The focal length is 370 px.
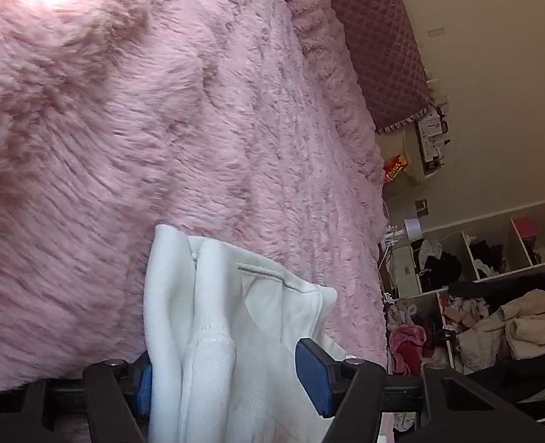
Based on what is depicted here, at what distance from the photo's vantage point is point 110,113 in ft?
0.417

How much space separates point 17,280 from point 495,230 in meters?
3.319

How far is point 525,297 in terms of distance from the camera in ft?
6.818

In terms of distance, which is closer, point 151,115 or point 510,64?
point 151,115

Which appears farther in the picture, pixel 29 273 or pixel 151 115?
pixel 151 115

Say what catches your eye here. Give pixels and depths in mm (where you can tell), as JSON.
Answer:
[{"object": "small folded garment", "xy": [232, 324]}, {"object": "pink plush blanket", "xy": [8, 150], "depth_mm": 78}]

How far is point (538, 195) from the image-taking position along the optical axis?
2478 mm

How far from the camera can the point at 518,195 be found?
251.0 cm

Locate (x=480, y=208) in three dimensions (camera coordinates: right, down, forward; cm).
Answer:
(165.8, -13.8, 263.7)

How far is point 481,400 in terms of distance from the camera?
2.78 inches

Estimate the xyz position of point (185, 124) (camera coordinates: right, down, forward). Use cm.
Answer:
(-4.4, -5.1, 18.5)

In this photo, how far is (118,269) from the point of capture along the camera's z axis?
10.9 cm

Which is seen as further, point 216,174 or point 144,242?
point 216,174

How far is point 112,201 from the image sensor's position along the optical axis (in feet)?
0.374

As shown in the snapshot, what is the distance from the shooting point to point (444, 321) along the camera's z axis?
2350 millimetres

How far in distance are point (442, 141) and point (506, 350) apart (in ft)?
4.625

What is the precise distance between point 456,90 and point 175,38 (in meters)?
2.260

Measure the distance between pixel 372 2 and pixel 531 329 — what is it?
2.080 m
